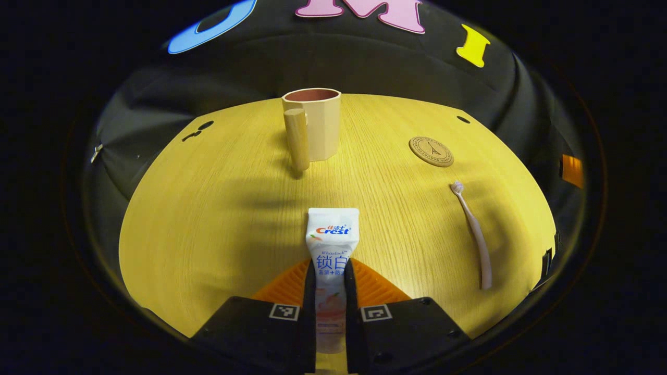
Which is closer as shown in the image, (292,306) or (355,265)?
(292,306)

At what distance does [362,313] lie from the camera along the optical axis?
0.201 feet

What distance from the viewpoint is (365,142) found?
27.9cm

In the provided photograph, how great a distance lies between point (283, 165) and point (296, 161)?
0.193 ft

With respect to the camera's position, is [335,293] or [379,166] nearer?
[335,293]

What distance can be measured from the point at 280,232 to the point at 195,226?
0.421 feet

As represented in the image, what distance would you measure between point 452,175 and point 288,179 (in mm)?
270

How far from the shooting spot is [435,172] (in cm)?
24.1

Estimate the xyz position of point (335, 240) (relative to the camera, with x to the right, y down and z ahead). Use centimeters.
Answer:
(0.2, 4.5, 13.5)

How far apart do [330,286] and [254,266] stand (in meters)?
0.09

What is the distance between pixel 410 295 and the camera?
130 mm

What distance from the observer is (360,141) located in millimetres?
280

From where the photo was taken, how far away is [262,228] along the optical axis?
17.4 centimetres

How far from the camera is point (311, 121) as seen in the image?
17.8 cm

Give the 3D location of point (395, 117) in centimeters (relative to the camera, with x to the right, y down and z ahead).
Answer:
(15.2, -20.8, 35.1)

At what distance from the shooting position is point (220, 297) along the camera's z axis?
0.12 meters

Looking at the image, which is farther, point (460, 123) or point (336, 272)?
point (460, 123)
